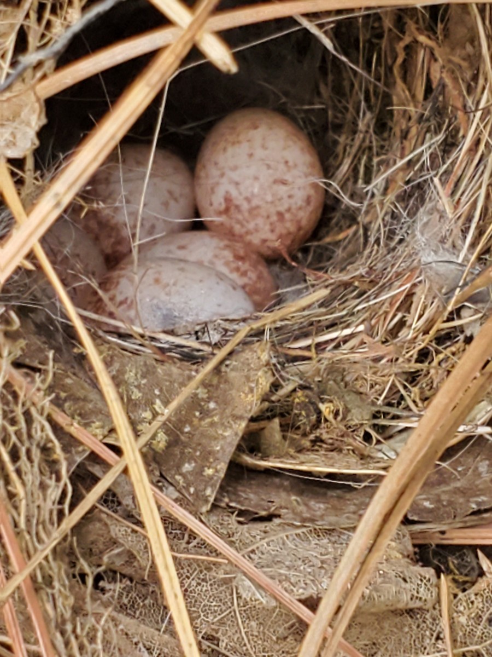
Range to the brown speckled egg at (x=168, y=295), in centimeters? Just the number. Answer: 13.0
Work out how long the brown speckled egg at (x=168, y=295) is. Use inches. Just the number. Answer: 0.7
